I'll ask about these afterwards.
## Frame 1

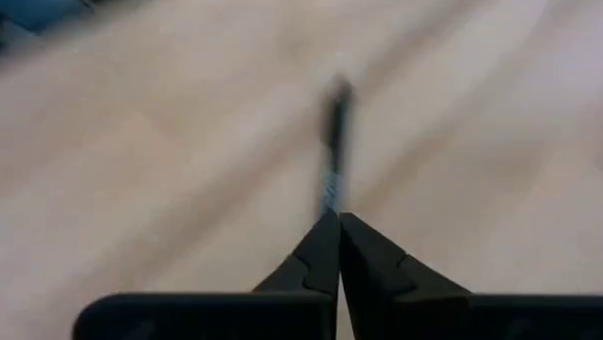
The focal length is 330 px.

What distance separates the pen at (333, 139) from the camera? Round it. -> 18 cm
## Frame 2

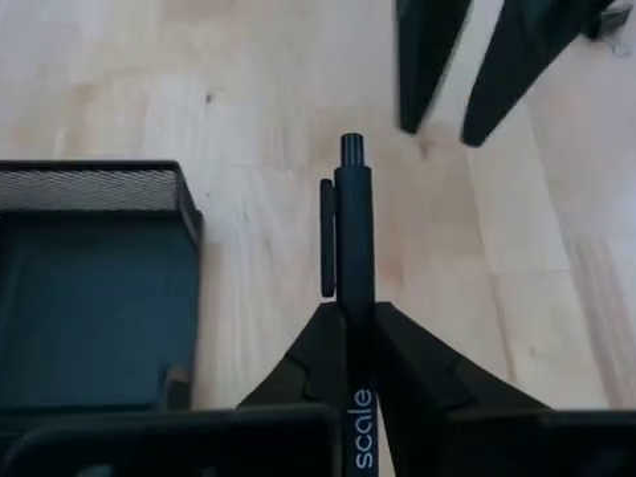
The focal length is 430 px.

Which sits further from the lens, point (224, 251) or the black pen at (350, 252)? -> point (224, 251)
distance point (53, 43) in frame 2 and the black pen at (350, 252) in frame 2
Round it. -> 26 cm
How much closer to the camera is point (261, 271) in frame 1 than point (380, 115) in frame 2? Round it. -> 10 cm
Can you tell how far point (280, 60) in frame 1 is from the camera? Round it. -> 21 cm
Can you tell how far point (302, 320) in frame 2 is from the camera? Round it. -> 20 cm
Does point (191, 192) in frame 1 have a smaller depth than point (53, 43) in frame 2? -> yes
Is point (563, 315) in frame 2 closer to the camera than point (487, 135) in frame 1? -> no
